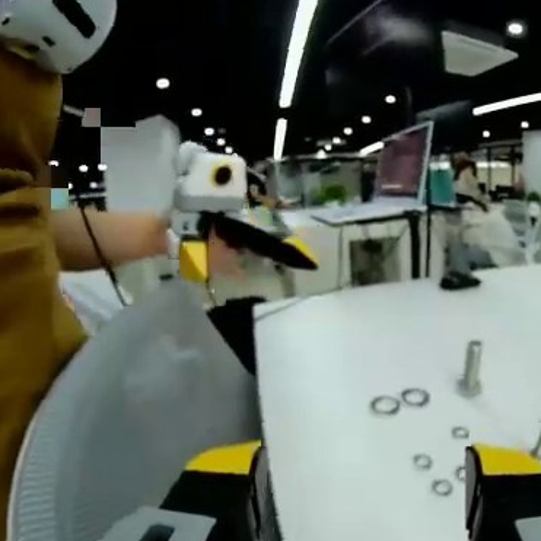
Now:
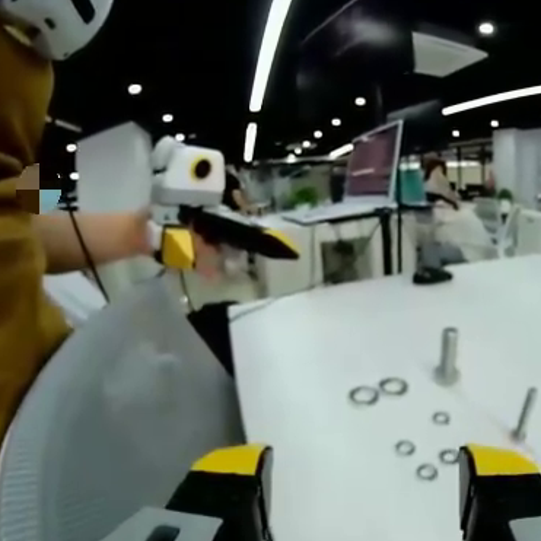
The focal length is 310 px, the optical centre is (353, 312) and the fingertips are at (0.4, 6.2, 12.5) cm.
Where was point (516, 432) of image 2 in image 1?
[534, 451]
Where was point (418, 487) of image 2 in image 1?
[433, 500]
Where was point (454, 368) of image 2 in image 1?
[476, 381]
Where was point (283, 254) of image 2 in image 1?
[303, 264]
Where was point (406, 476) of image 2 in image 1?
[421, 489]
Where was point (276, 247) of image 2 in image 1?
[296, 256]
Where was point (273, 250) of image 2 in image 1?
[294, 259]
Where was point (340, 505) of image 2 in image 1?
[355, 514]
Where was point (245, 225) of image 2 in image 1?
[266, 232]
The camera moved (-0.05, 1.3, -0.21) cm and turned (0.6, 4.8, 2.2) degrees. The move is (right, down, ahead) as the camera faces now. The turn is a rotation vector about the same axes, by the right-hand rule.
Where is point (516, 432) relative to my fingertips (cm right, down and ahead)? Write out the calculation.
Match in image 1: (534, 451)
Lens distortion: too large to triangulate
Depth by eye ≈ 25.7 cm
Right of the camera ≈ 16.0 cm
Down from the camera ≈ 11.8 cm
Offset = (right, down, depth) − fingertips = (16.0, 11.8, 25.7) − (0.4, 6.2, 12.5) = (15.6, 5.6, 13.2) cm
Between the fingers? no
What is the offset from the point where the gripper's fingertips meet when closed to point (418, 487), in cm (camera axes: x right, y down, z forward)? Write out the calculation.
Match in image 1: (433, 500)
Lens distortion: too large to triangulate
Depth by eye ≈ 22.4 cm
Right of the camera ≈ 5.4 cm
Down from the camera ≈ 14.5 cm
Offset = (right, down, depth) − fingertips = (5.4, 14.5, 22.4) − (0.4, 6.2, 12.5) = (5.0, 8.3, 9.9) cm
Between the fingers? no
